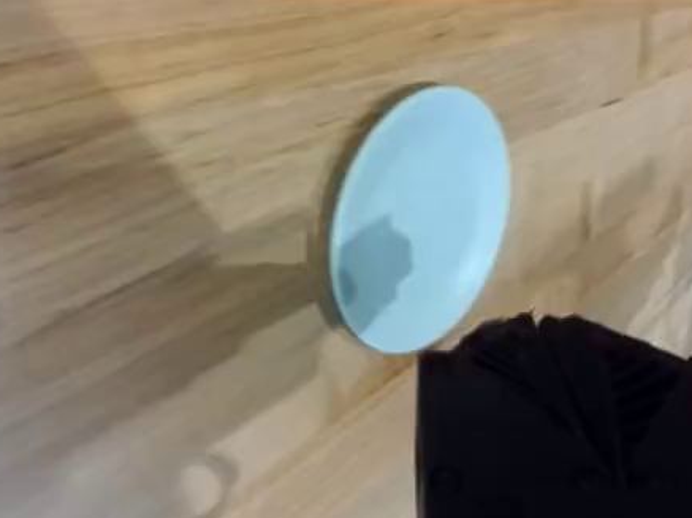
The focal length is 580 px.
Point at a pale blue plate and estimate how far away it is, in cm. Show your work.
Position in the image: (425, 195)
Endpoints: (386, 352), (452, 88)
Size in the image = sqrt((452 - 386)^2 + (352 - 88)^2) = 272 px
Physical size ≈ 11.3 cm
Depth = focal length * physical size / size in the image = 580 * 11.3 / 272 = 24.1 cm
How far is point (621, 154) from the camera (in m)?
0.398
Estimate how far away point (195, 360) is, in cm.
18.7
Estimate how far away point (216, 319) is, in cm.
18.9
